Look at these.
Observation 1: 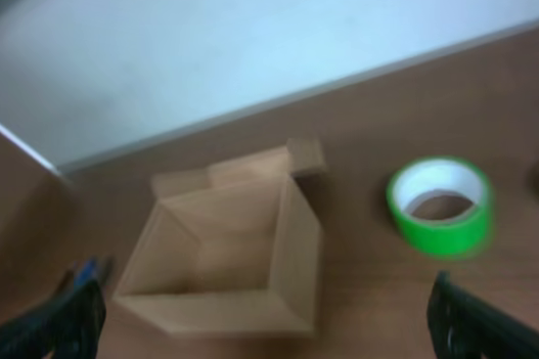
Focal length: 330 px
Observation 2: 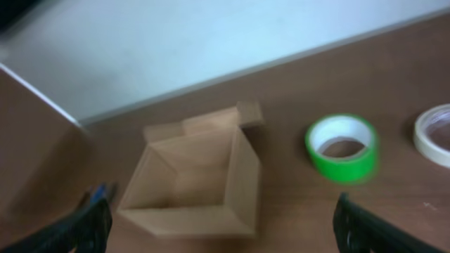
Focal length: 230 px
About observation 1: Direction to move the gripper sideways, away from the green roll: left.
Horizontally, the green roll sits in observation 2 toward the right.
